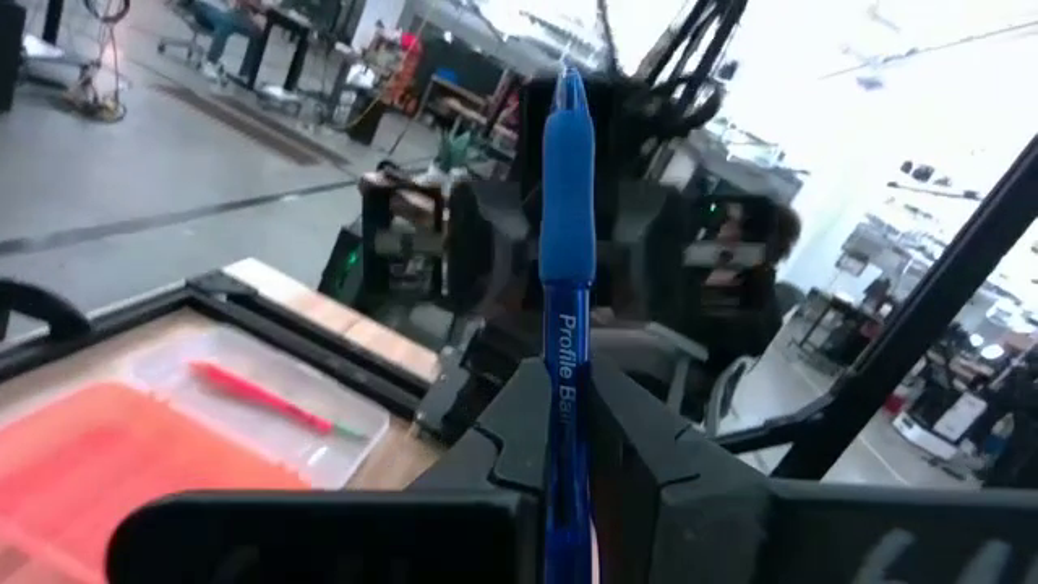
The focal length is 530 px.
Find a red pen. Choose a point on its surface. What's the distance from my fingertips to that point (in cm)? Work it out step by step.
Where the fingertips would meet: pixel (570, 388), depth ≈ 11.0 cm
Red pen: pixel (229, 382), depth ≈ 54.9 cm
Ahead = object depth - fingertip depth = 54.9 - 11.0 = 43.9 cm
Right of the fingertips ≈ -31.8 cm
Down from the fingertips ≈ 7.1 cm
Distance = sqrt(ahead^2 + right^2 + down^2) = sqrt(43.9^2 + (-31.8)^2 + 7.1^2) = 54.7 cm
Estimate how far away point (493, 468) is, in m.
0.062
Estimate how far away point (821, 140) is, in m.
4.782
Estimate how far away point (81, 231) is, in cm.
227.5
